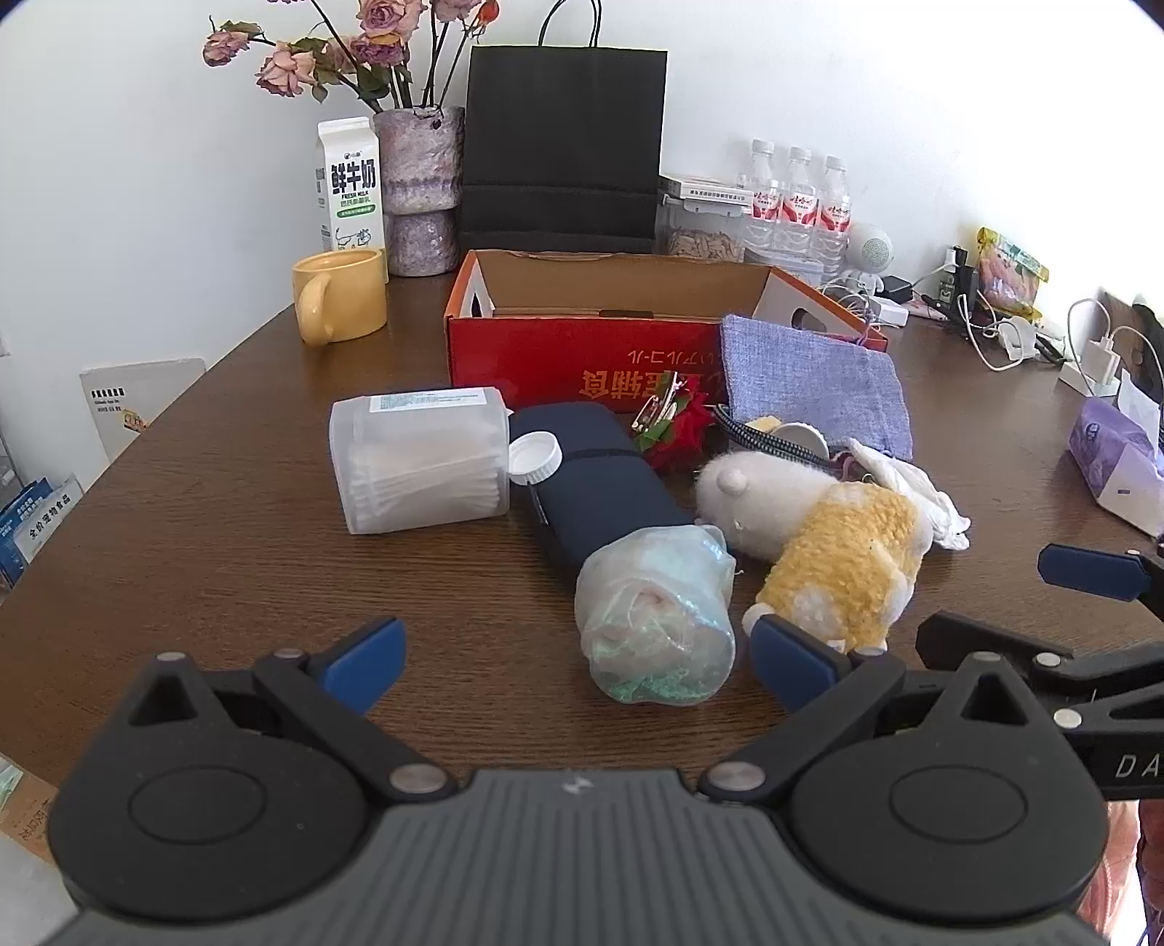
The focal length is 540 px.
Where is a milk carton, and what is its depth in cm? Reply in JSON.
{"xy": [345, 156], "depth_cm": 53.7}
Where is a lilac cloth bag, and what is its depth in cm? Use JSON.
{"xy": [842, 388], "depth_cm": 34.6}
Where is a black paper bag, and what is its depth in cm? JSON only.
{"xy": [564, 129], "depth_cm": 58.6}
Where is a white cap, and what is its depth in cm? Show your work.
Pixel: (535, 455)
Endpoints: (509, 463), (561, 451)
Size in the image = √((561 - 509)² + (463 - 451)²) = 53 px
True size ≈ 2.6 cm
Distance from the camera = focal length · true size / size in the image = 540 · 2.6 / 53 = 26.5 cm
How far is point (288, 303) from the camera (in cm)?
80.6
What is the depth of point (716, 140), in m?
0.675
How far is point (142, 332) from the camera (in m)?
0.809
